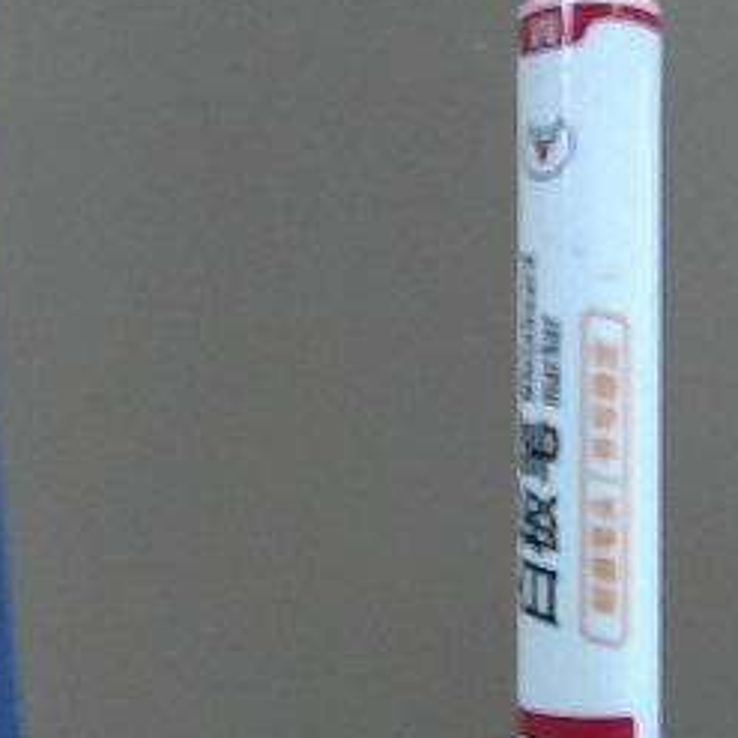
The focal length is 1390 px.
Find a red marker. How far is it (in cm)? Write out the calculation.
Pixel: (590, 13)
Opposite edges: (518, 513), (658, 513)
Apparent size = 658 - 518 = 140 px
Real size ≈ 1.4 cm
Distance = focal length * real size / apparent size = 1390 * 1.4 / 140 = 13.9 cm
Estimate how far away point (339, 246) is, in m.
0.400
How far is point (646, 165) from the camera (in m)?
0.135
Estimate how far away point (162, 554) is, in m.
0.392
